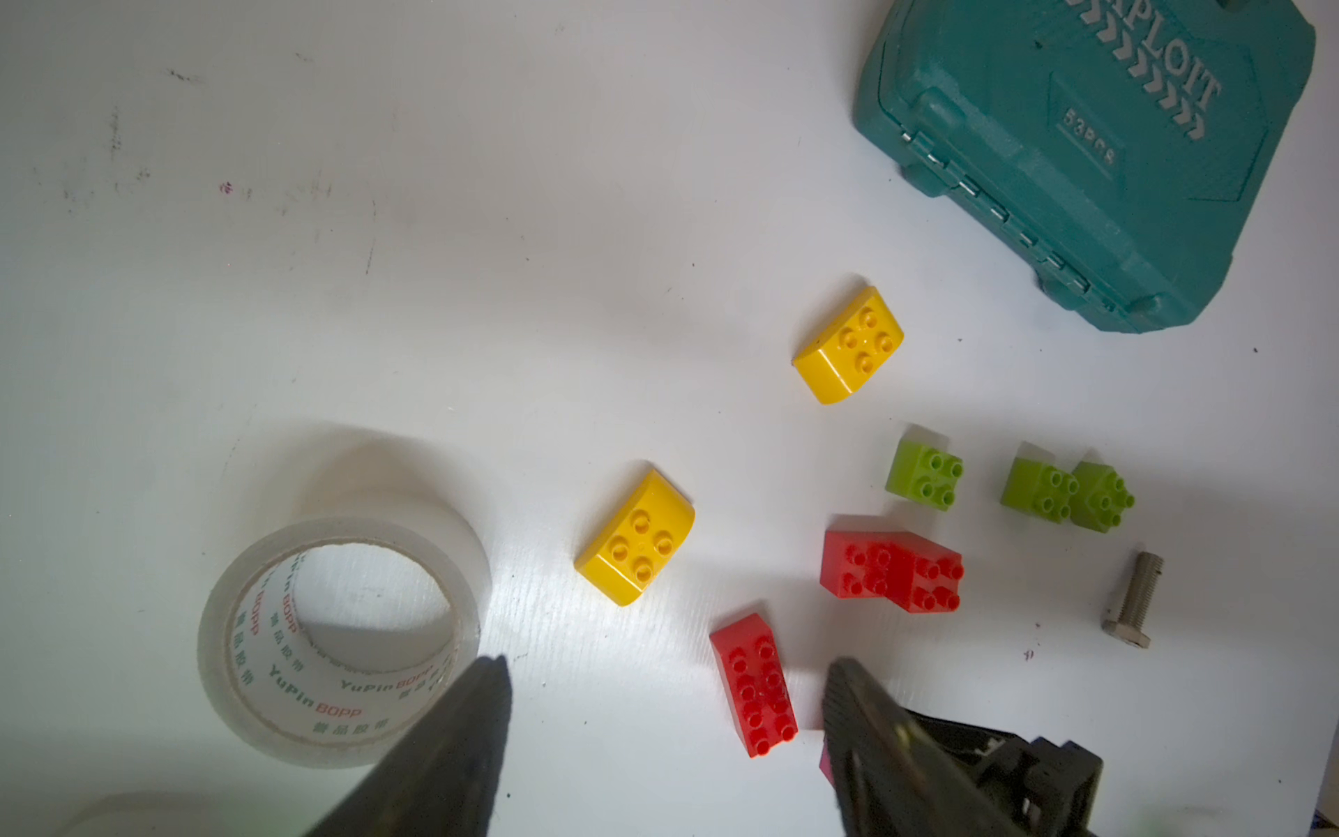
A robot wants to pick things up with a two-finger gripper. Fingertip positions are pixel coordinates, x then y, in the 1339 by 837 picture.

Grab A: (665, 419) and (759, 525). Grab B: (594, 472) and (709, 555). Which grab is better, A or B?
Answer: B

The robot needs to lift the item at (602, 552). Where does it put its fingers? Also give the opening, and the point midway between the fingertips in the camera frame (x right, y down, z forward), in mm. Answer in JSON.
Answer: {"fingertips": [[598, 502], [673, 568]], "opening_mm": 54, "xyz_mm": [-17, 58, 245]}

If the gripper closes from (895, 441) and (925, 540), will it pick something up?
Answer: No

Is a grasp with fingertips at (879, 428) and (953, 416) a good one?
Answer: No

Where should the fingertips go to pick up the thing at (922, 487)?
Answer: [[902, 509], [923, 434]]

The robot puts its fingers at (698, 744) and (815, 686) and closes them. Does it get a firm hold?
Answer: Yes

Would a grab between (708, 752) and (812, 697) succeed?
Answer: Yes

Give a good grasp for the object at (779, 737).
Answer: [[706, 700], [790, 659]]

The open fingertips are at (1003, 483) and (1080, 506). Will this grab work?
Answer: No

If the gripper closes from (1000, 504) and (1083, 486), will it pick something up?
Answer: No

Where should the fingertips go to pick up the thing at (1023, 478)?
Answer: [[1013, 538], [1050, 439]]

